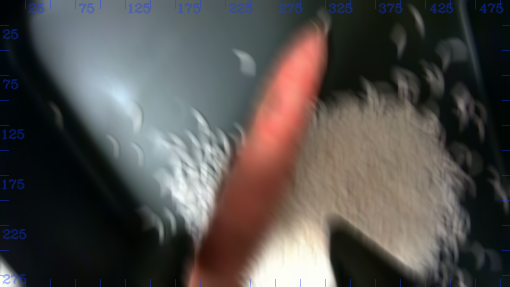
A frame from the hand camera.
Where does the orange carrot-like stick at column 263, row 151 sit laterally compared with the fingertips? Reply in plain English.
From here, 0.3 cm right.
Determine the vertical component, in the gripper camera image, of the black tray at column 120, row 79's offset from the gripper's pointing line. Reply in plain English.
Estimate: 5.1 cm up.
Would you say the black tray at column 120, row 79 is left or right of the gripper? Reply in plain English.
Left, that's it.
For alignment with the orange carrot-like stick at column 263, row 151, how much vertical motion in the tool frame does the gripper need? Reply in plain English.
3.3 cm up relative to the gripper axis.
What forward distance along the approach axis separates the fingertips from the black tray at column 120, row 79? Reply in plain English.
2.9 cm in the pointing direction.
